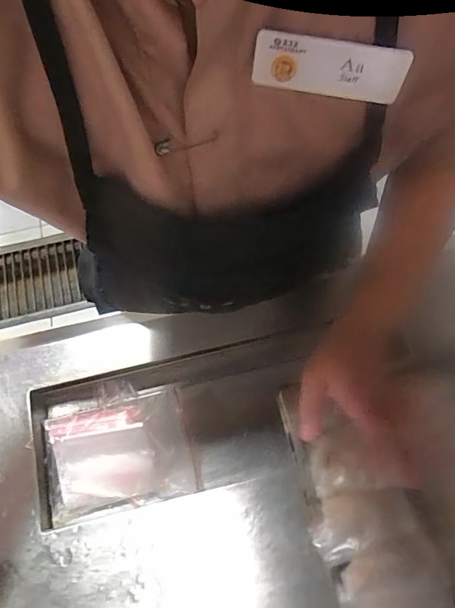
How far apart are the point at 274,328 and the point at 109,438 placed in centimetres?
26.9

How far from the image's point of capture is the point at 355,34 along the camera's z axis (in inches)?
7.92

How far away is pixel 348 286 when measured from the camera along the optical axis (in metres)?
0.529

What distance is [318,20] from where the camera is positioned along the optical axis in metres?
0.199

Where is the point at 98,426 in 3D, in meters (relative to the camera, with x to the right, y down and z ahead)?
(-0.161, 0.153, 0.525)

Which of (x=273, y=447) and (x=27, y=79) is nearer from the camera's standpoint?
(x=27, y=79)

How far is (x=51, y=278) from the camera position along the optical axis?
4.831ft

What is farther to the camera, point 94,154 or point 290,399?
point 290,399

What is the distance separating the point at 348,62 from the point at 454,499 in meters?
0.464

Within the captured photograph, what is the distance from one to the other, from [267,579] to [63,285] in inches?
49.37

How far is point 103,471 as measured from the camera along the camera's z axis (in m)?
0.509

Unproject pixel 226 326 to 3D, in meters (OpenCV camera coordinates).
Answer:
(-0.002, 0.035, 0.652)

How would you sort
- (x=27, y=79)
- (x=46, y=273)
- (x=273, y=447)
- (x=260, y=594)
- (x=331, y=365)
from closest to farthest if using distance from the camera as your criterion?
(x=27, y=79) < (x=331, y=365) < (x=260, y=594) < (x=273, y=447) < (x=46, y=273)

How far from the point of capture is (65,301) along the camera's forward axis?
148.5cm

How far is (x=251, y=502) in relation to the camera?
50.3cm

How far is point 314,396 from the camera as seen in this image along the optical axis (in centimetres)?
38.6

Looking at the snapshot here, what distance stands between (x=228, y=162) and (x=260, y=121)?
0.030 m

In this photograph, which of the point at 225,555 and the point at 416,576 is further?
the point at 225,555

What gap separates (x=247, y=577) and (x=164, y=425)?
19.5cm

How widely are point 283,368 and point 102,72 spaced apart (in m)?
0.448

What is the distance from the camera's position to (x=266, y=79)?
0.219m

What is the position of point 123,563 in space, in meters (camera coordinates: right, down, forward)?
(-0.122, 0.304, 0.493)

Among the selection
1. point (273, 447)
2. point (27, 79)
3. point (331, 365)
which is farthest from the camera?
point (273, 447)
